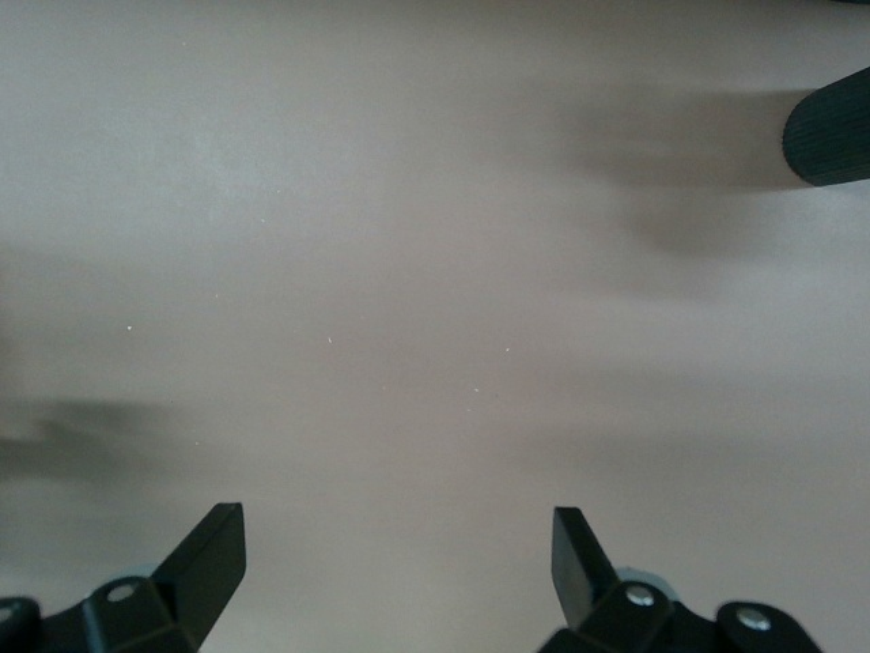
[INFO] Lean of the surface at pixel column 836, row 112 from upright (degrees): 5 deg
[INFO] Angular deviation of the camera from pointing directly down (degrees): 9 deg
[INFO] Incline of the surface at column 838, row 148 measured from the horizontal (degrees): 84 deg
